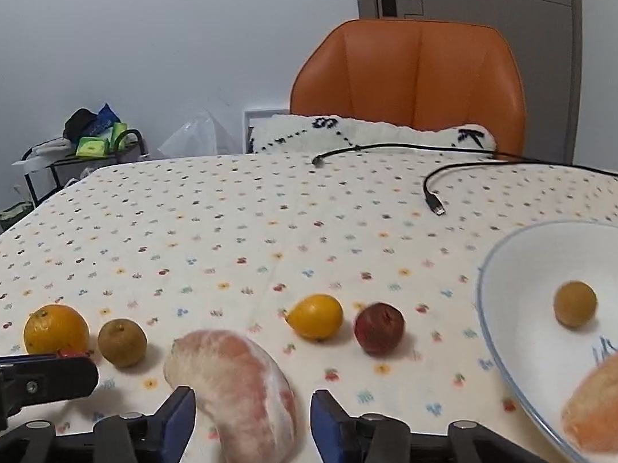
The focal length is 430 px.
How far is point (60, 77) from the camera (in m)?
1.76
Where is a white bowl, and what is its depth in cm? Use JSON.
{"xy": [541, 262], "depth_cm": 21.1}
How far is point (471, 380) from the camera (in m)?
0.19
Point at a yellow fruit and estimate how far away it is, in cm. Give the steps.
Position in the image: (316, 319)
Endpoints: (299, 335), (336, 298)
Span in the image = sqrt((336 - 299)^2 + (335 - 298)^2) = 52 px
Actual span ≈ 2.7 cm
Depth = focal length * actual span / span in the image = 430 * 2.7 / 52 = 22.3 cm
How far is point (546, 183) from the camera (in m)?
0.35
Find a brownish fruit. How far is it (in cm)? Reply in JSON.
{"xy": [379, 327], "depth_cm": 20.3}
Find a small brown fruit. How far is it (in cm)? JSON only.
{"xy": [576, 301], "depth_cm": 17.9}
